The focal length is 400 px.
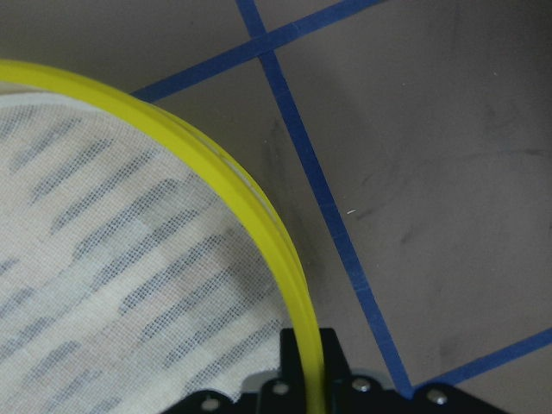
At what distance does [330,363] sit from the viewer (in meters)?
0.129

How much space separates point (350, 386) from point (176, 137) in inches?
3.45

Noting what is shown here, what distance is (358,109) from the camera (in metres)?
0.241

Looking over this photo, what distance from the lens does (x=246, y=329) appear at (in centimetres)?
15.8

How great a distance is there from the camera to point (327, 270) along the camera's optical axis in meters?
0.247

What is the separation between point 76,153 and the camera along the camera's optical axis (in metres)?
0.152

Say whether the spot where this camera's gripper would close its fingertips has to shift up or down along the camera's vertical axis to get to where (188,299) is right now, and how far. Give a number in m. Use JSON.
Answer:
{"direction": "up", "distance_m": 0.022}

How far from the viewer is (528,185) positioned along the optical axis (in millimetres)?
246

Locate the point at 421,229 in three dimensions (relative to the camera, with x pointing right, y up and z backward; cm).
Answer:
(8.7, -1.6, -24.7)

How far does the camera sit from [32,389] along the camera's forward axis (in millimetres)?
160

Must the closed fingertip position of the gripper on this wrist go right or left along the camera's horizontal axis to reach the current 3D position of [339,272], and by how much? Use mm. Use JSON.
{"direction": "right", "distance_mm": 25}

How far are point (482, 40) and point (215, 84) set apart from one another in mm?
163

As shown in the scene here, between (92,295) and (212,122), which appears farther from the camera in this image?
(212,122)

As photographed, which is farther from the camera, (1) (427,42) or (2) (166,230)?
(1) (427,42)

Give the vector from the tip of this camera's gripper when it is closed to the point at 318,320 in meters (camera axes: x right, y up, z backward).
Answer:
(0.013, -0.013, -0.090)

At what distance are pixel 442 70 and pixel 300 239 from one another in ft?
0.438

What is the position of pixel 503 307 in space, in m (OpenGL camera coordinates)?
(0.140, -0.065, -0.251)

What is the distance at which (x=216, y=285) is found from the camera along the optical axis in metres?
0.159

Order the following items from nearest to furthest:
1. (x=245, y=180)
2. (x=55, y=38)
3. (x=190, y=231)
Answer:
1. (x=245, y=180)
2. (x=190, y=231)
3. (x=55, y=38)

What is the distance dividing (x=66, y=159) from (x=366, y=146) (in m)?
0.163

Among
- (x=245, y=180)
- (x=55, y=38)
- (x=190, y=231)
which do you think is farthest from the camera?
(x=55, y=38)

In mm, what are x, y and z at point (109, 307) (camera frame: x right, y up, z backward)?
(-69, -42, -161)

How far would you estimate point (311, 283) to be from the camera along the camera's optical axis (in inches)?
9.76

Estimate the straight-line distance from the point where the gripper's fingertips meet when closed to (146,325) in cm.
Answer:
6.6

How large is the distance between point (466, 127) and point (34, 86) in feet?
0.736

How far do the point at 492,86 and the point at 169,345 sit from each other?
0.231 metres

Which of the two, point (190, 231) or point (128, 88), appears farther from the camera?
point (128, 88)
